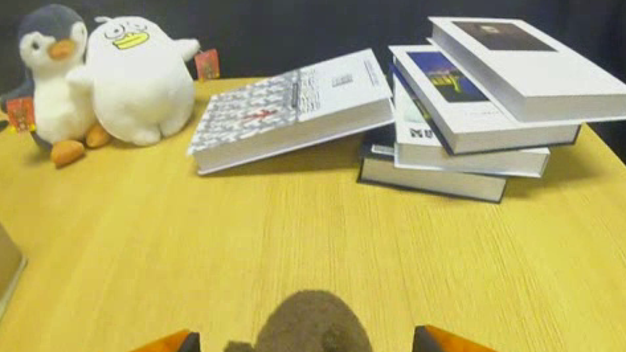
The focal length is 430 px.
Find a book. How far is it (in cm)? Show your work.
Position in the image: (294, 110)
Endpoints: (192, 139), (388, 83)
Span in pixels = sqrt((388 - 192)^2 + (139 - 83)^2) = 204 px
Actual span ≈ 23.8 cm
Distance from the camera = focal length * actual span / span in pixels = 430 * 23.8 / 204 = 50.2 cm
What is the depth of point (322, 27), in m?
0.792
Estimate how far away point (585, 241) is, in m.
0.368
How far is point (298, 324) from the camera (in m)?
0.256
